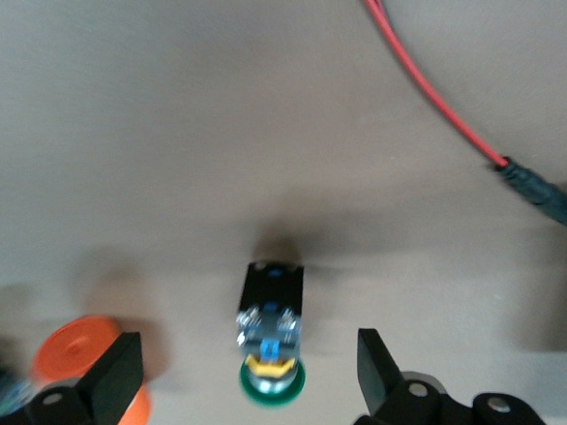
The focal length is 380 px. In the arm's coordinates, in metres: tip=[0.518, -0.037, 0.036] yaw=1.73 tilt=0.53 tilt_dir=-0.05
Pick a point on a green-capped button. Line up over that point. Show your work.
Green-capped button: at (272, 334)
Going straight down, the gripper lands at: (254, 323)
Gap right in the image ~ 0.008 m
Gap up in the image ~ -0.006 m
Image right, in the arm's axes = (cos(yaw), sin(yaw)) = (cos(1.73), sin(1.73)) = (-0.159, 0.987)
Image up, in the arm's axes = (-sin(yaw), cos(yaw)) = (-0.987, -0.159)
Move = gap right * image right + gap up * image up = 0.008 * (-0.159, 0.987) + (-0.006) * (-0.987, -0.159) = (0.005, 0.009) m
Target = tip + move = (0.518, -0.037) + (0.005, 0.009) = (0.523, -0.028) m
Distance to move = sqrt(0.005**2 + 0.009**2) = 0.010 m
Lined up before moving (within 0.02 m)? 0.010 < 0.02, so yes
